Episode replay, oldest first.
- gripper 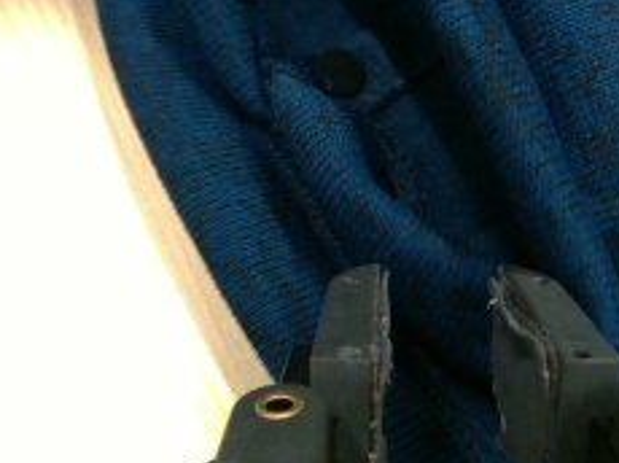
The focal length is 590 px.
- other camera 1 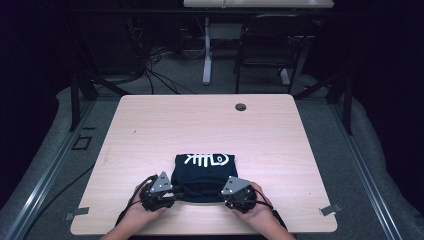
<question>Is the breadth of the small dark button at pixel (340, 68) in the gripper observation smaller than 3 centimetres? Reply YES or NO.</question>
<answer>YES.</answer>
